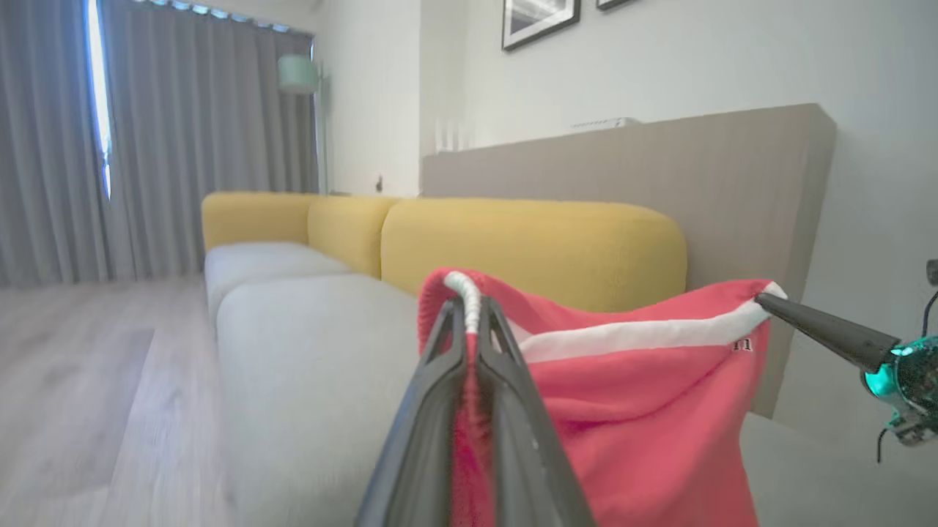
### Starting from the middle of the photo, should the arm slide left or right to avoid the teal lamp shade?
right

### If the image were rotated by two quarter turns, would the teal lamp shade sit on the right or left?
right

